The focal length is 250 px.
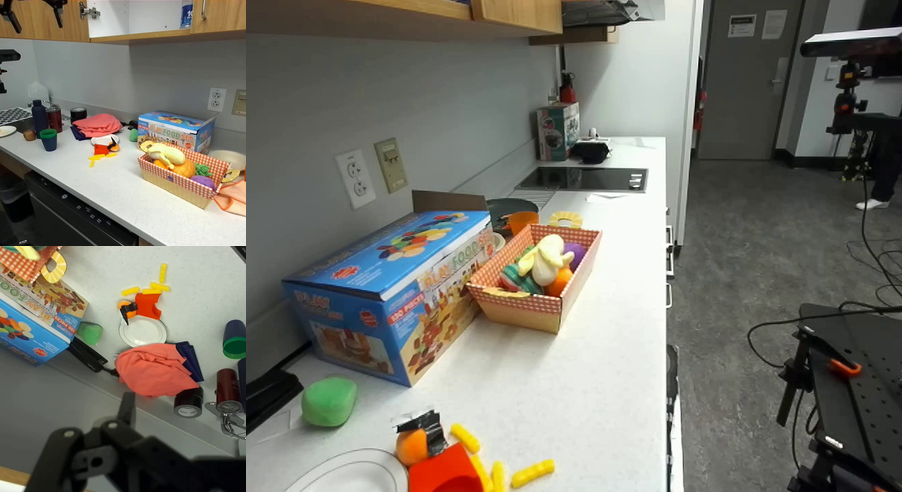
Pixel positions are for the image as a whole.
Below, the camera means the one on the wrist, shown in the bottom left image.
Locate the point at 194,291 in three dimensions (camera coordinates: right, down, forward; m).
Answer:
(0.190, -0.209, 0.653)

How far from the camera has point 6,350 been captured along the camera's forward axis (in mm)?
753

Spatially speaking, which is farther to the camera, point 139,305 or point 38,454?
point 38,454

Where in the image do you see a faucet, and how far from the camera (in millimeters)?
(228, 421), 1101 millimeters

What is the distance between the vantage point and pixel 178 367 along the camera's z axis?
0.873 meters

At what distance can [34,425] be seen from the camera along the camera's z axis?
2.578 ft

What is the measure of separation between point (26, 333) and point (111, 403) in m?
0.438

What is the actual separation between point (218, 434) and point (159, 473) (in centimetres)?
127.0

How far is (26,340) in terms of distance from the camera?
0.676 meters

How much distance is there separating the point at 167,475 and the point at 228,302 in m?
0.679

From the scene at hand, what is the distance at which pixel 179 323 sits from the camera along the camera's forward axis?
2.465 ft

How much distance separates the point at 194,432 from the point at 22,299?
892 millimetres

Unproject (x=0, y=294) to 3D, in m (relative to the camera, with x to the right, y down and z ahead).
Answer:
(-0.264, -0.163, 0.585)

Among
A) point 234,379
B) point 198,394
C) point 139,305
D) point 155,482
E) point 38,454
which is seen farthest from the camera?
point 198,394

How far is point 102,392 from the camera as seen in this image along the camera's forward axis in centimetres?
97.4

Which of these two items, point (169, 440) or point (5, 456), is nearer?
point (5, 456)

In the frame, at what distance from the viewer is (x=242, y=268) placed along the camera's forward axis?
0.577m

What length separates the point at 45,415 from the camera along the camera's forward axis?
32.10 inches
